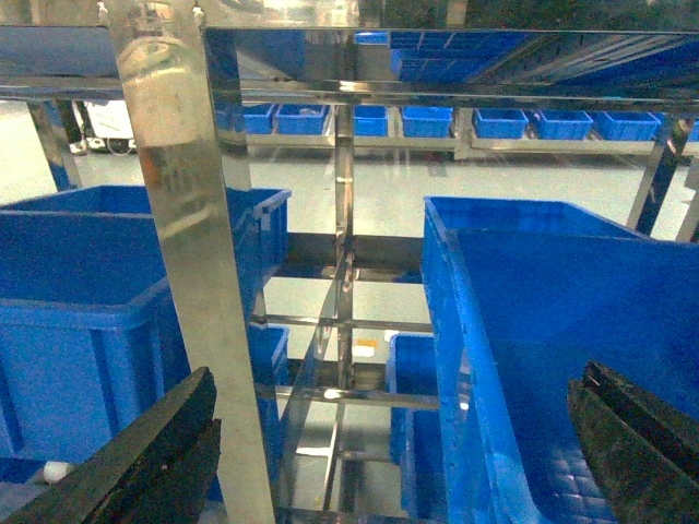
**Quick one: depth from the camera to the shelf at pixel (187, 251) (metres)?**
0.211 metres

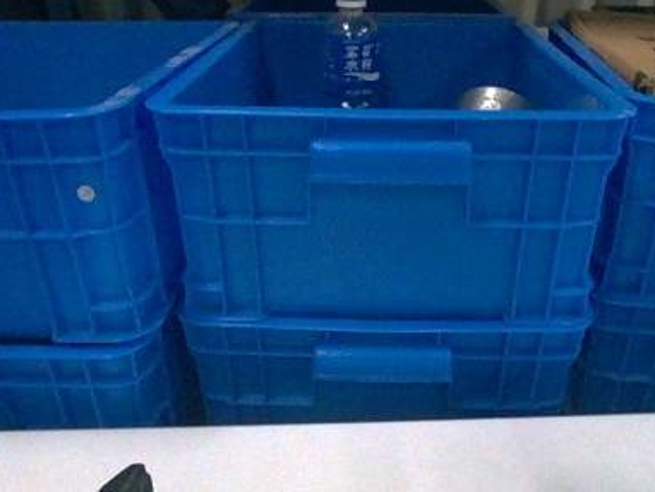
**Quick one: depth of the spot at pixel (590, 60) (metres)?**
0.604 metres

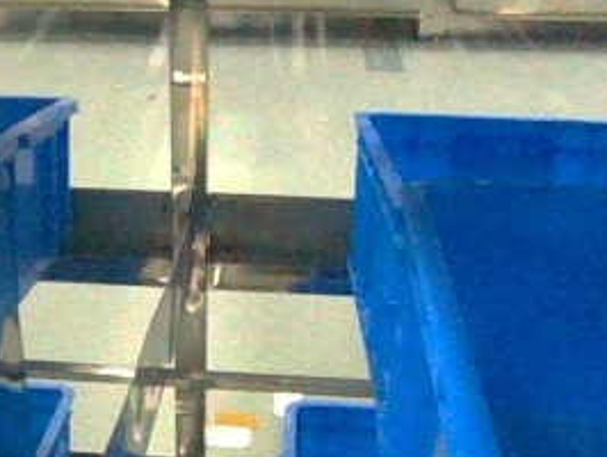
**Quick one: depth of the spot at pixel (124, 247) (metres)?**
0.986 metres

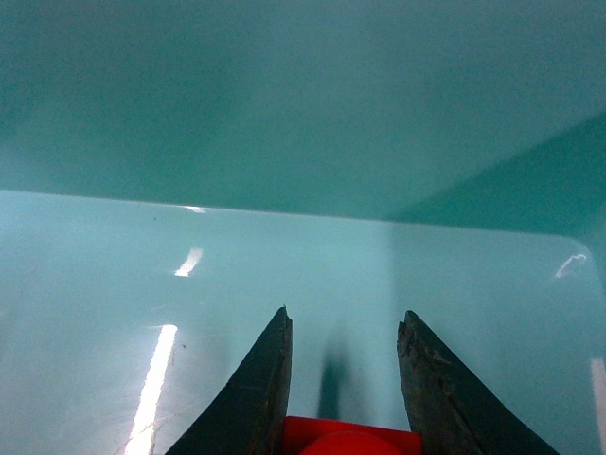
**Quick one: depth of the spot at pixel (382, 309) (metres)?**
0.129 metres

